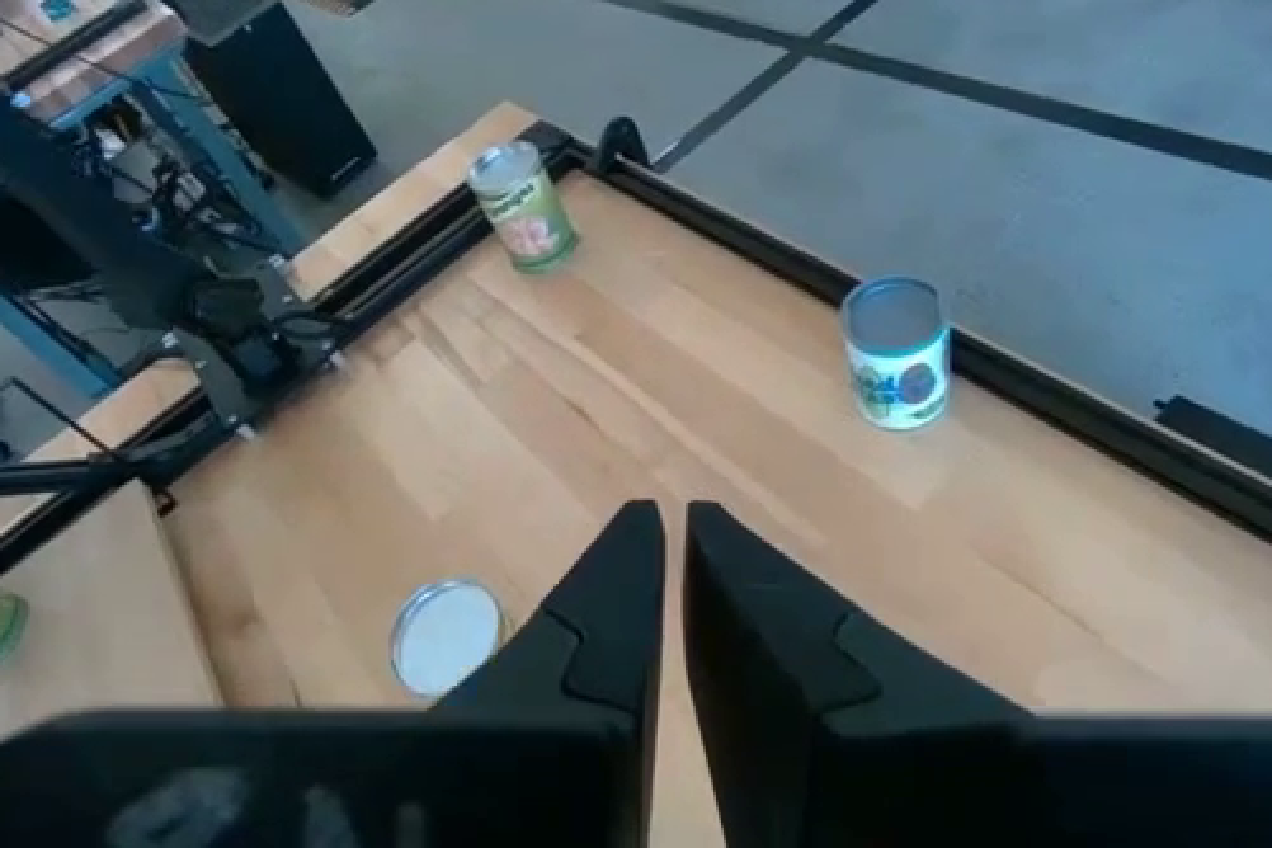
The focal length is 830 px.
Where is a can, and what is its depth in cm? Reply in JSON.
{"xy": [511, 186], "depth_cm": 71.0}
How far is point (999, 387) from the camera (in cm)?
53.3
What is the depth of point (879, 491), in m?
0.53
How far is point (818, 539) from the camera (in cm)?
51.9
